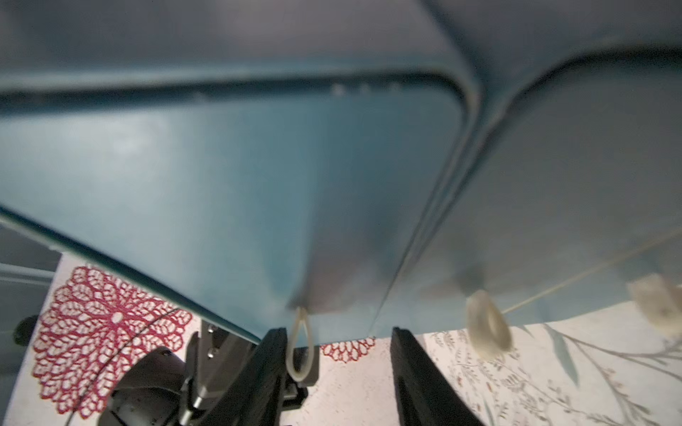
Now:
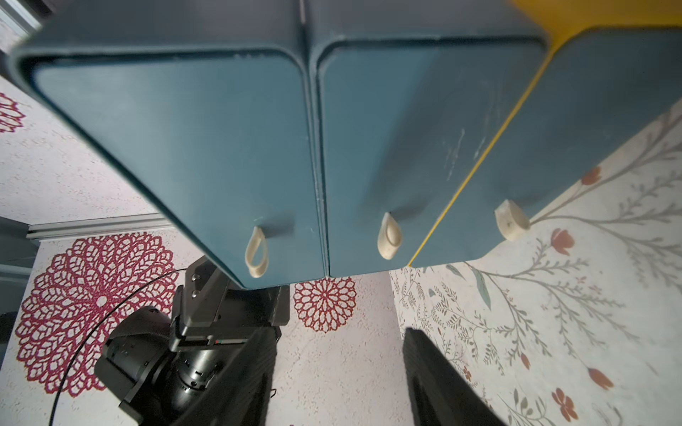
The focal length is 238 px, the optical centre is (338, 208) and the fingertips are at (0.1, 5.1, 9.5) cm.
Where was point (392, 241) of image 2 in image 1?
[495, 334]
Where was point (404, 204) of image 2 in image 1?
[498, 281]
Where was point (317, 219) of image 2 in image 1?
[381, 297]
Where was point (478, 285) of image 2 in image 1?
[556, 350]
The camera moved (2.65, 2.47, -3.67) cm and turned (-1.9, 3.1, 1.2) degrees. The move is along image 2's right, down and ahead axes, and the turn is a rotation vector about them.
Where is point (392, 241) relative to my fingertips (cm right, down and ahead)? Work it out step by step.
Same point in image 1: (495, 334)
Lens distortion: small
Corrected for the turn = (495, 334) rotated by (1.9, -3.1, -1.2) degrees = (477, 317)
Parallax in x = 477 - 392 = 85 px
Pixels from centre = 477 - 338 = 139 px
Depth = (focal length * move right - pixels from centre * move ahead) / parallax = (238 * 2.65 - 139 * (-3.67)) / 85 = (630.7 - (-510.13)) / 85 = 1140.83 / 85 = 13.4 cm
Right of the camera ~ 3.1 cm
Down from the camera ~ 1.7 cm
From the fingertips = (right, down, depth) - fingertips = (3.1, 1.7, 13.4) - (0.1, 5.1, 9.5) = (3.0, -3.4, 3.9) cm
Between the fingers? no
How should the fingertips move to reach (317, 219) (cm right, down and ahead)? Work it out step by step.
Same point in image 1: (381, 297)
Lens distortion: small
Corrected for the turn = (381, 297) rotated by (1.9, -3.1, -1.2) degrees = (369, 287)
Parallax in y = 287 - 219 = 68 px
Pixels from centre = 287 - 208 = 79 px
Depth = (focal length * move down - pixels from centre * move ahead) / parallax = (238 * 2.47 - 79 * (-3.67)) / 68 = (587.86 - (-289.93)) / 68 = 877.79 / 68 = 12.9 cm
Right of the camera = (x - centre x) * depth / focal length = (317 - 338) * 12.9 / 238 = -1.1 cm
Down from the camera = (y - centre y) * depth / focal length = (219 - 208) * 12.9 / 238 = 0.6 cm
From the fingertips = (right, down, depth) - fingertips = (-1.1, 0.6, 12.9) - (0.1, 5.1, 9.5) = (-1.2, -4.5, 3.4) cm
Between the fingers? no
